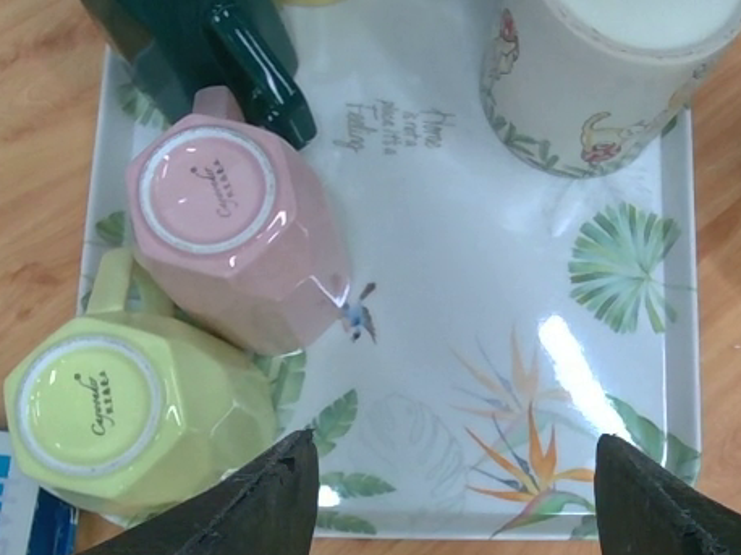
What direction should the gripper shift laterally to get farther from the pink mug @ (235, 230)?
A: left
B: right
B: right
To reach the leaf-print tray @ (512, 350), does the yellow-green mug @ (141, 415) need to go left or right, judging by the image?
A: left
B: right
B: right
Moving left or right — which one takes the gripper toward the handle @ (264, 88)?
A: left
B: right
A: left
